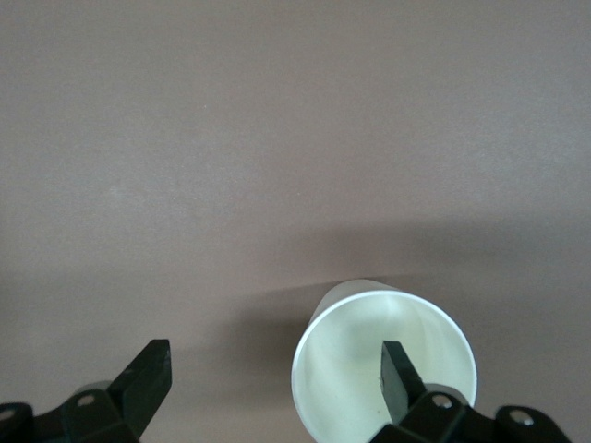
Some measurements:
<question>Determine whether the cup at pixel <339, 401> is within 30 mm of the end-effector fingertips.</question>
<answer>no</answer>
